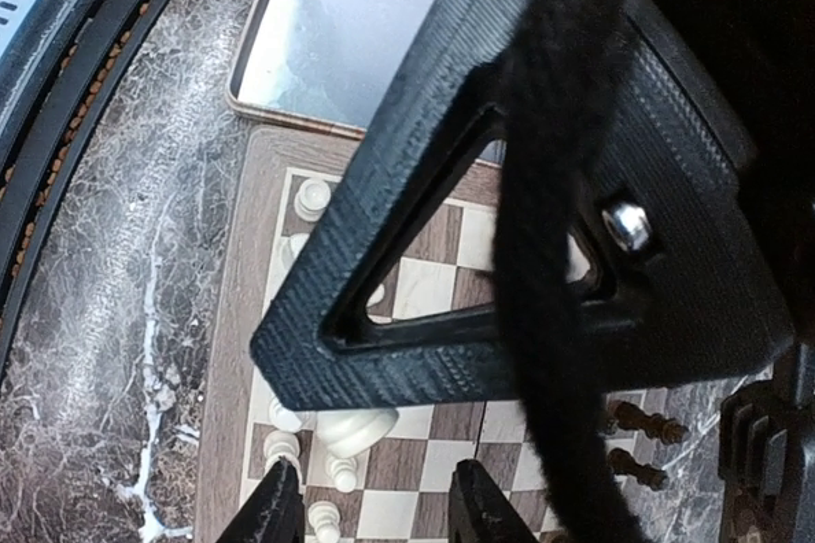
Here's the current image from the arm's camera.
Sideways, where's the white pawn located at (324, 517) compared to the fingertips? -> Looks like 2.6 cm to the left.
on the wrist cam picture how far up or down is the white pawn located at (324, 517) from where the fingers aim -> Approximately 12.7 cm down.
Along the approach axis, how far is the white pawn located at (324, 517) ahead of the jaws? -> About 6.7 cm along the axis.
